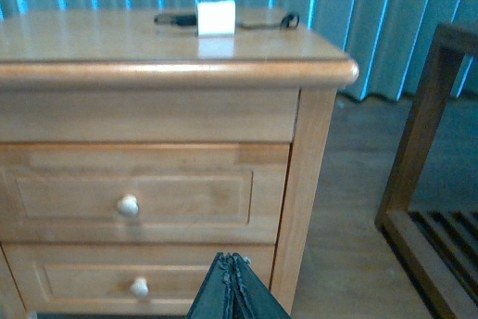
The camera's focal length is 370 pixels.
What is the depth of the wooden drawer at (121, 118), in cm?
41.4
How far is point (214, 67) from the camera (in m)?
0.36
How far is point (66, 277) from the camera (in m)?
0.53
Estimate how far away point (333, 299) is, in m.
0.72
